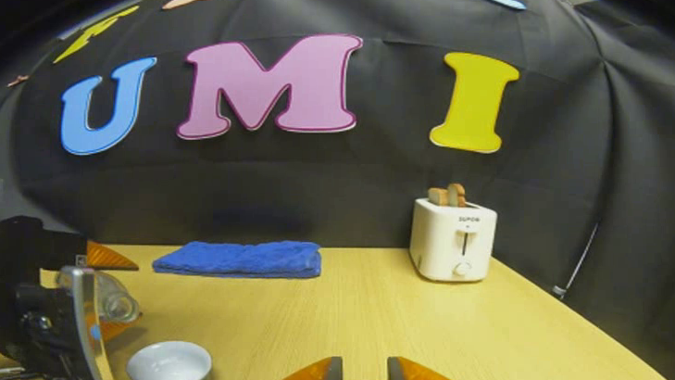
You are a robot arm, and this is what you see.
* **additional distance the folded blue towel seen at (239, 259) beyond the pale yellow wood-grain table seen at (435, 320):** 24.4 cm
* **the spot at pixel (171, 278) distance from the small white boxy toaster seen at (453, 238):** 56.9 cm
* **farther from camera (the small white boxy toaster seen at (453, 238) vs the spot at pixel (343, 182)):** the spot at pixel (343, 182)
* **distance from camera to the spot at pixel (171, 278):** 52.9 cm
* **the spot at pixel (350, 269) distance from the folded blue towel seen at (239, 259):** 24.4 cm
* **distant one of the spot at pixel (168, 295), the spot at pixel (421, 217):** the spot at pixel (421, 217)
* **viewer distance to the spot at pixel (616, 244):** 50.0 cm
* **the spot at pixel (350, 269) observed depth:** 58.7 cm
